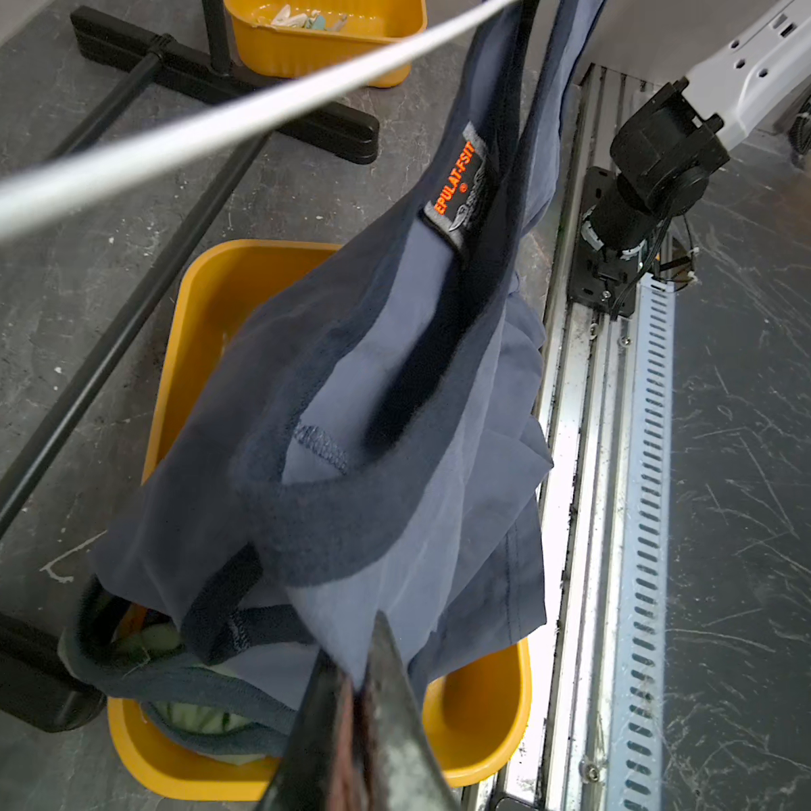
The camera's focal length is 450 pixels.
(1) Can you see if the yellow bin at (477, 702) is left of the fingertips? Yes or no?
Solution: No
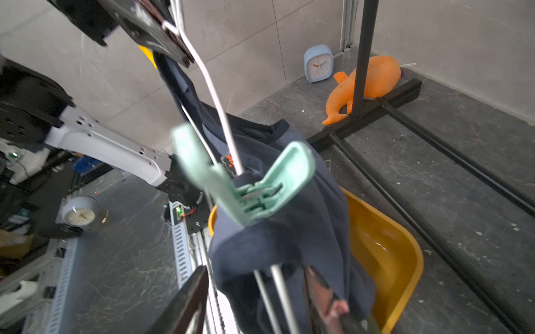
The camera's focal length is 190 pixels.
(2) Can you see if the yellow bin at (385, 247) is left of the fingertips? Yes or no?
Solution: No
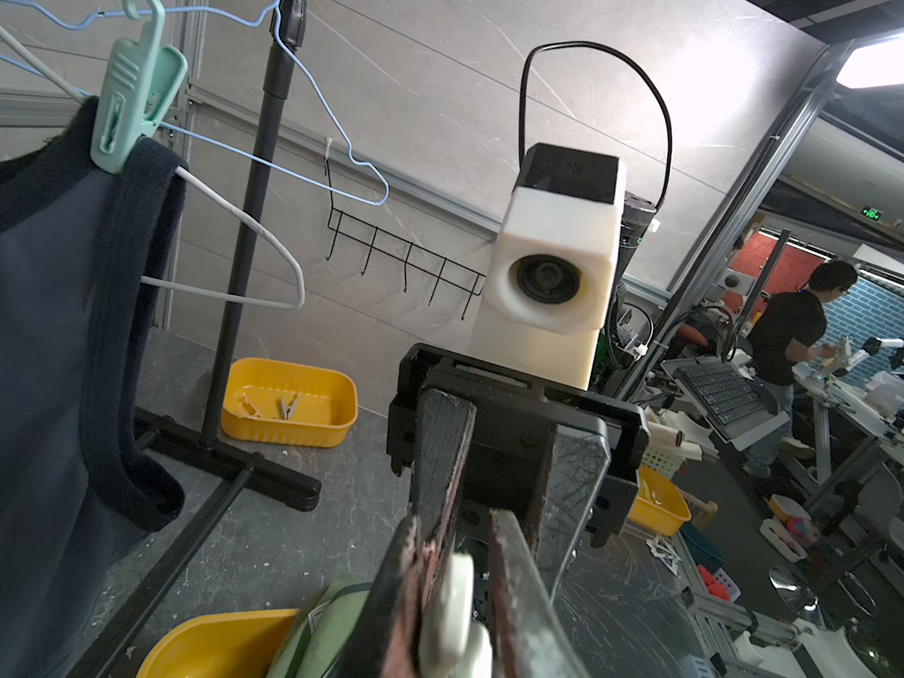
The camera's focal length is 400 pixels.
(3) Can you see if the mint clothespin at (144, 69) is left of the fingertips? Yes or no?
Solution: Yes
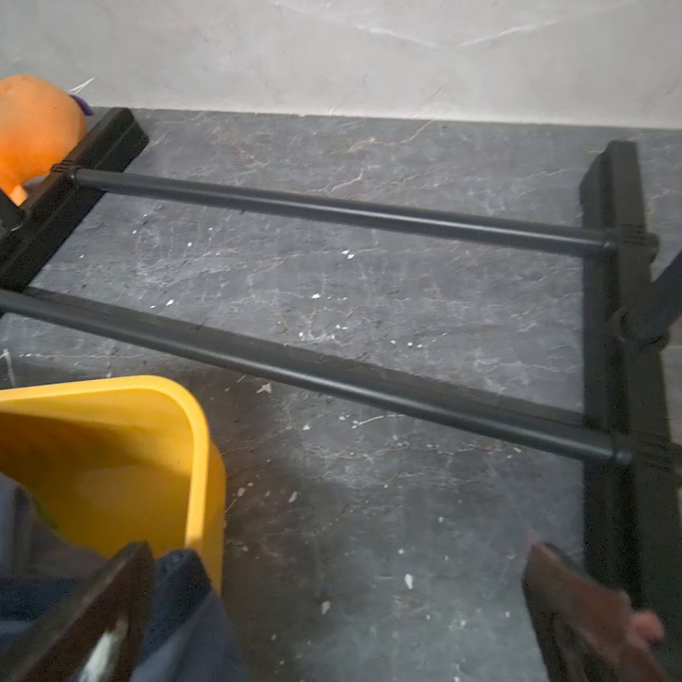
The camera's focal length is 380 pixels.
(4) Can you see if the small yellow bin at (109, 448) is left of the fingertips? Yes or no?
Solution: Yes
